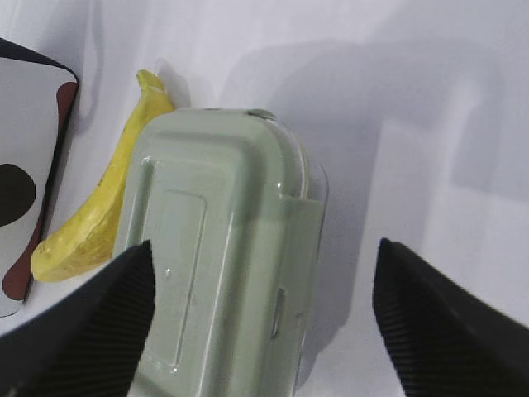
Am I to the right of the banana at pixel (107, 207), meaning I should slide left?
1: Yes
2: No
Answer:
1
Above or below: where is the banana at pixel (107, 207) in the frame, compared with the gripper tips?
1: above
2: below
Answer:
1
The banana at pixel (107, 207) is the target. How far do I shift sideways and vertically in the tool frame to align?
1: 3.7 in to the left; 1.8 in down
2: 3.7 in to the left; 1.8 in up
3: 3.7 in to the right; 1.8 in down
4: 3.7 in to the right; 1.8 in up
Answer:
1
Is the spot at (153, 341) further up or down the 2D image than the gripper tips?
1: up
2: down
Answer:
2
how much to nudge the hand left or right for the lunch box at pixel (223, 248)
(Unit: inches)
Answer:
0.6 in to the left
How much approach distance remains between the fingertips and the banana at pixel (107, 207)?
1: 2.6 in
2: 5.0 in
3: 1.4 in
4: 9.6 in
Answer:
2
